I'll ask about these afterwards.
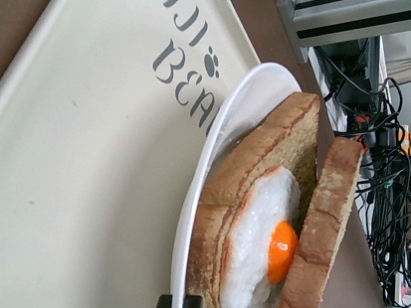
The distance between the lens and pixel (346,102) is 61 cm.
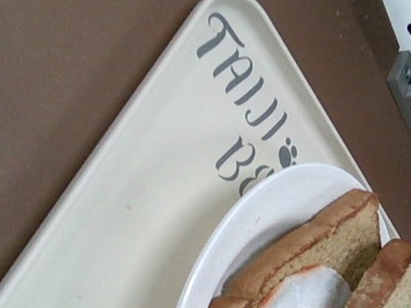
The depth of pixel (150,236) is 22 cm.
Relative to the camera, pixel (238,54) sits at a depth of 27 cm.
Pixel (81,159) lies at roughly 21 cm from the camera.
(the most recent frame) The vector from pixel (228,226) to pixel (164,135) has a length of 5 cm.
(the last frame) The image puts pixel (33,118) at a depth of 19 cm.
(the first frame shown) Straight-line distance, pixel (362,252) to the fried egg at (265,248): 71 cm.
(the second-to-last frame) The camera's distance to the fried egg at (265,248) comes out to 19 cm.
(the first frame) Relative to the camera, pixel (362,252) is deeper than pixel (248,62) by 52 cm.
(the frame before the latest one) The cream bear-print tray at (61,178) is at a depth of 15 cm.
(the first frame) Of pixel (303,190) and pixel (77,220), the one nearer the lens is pixel (77,220).
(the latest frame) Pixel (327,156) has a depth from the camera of 33 cm.
